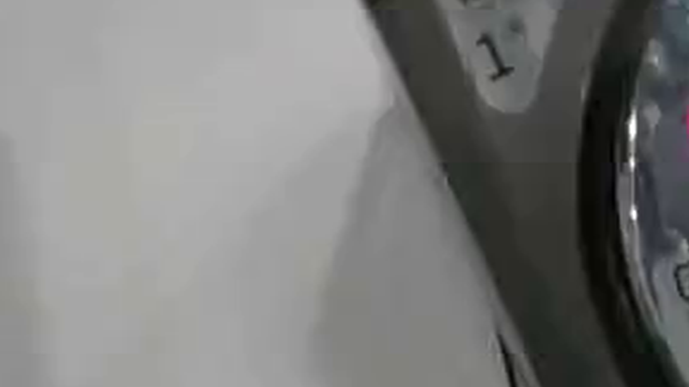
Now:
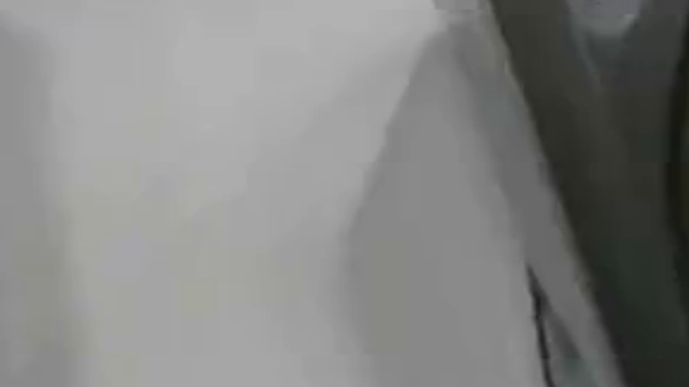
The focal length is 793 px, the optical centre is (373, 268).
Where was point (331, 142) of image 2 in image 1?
[294, 216]
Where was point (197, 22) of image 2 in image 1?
[158, 111]
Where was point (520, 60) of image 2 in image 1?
[437, 141]
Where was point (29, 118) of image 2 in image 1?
[0, 214]
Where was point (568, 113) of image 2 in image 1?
[485, 187]
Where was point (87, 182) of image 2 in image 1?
[59, 273]
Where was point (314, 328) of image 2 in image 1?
out of view
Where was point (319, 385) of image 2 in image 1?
out of view
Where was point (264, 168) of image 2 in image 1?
[231, 246]
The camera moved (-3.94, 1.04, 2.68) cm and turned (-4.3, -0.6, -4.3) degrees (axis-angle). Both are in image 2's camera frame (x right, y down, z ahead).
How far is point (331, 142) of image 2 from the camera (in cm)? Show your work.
Match in image 1: (294, 216)
Lens distortion: small
With the camera's turn undone = (294, 216) rotated by (4.3, 0.6, 4.3) degrees = (308, 150)
Parallax in x = 308 - 331 = -23 px
Pixels from centre = 308 - 373 = -65 px
Depth = (focal length * move right - pixels from centre * move ahead) / parallax = (793 * (-3.94) - (-65) * 2.68) / (-23) = (-3124.42 - (-174.2)) / (-23) = -2950.22 / (-23) = 128.3 cm
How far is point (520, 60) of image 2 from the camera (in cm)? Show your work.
Match in image 1: (437, 141)
Lens distortion: small
With the camera's turn undone = (437, 141) rotated by (4.3, 0.6, 4.3) degrees = (458, 85)
Parallax in x = 458 - 520 = -62 px
Pixels from centre = 458 - 373 = 85 px
Depth = (focal length * move right - pixels from centre * move ahead) / parallax = (793 * (-3.94) - 85 * 2.68) / (-62) = (-3124.42 - 227.8) / (-62) = -3352.22 / (-62) = 54.1 cm
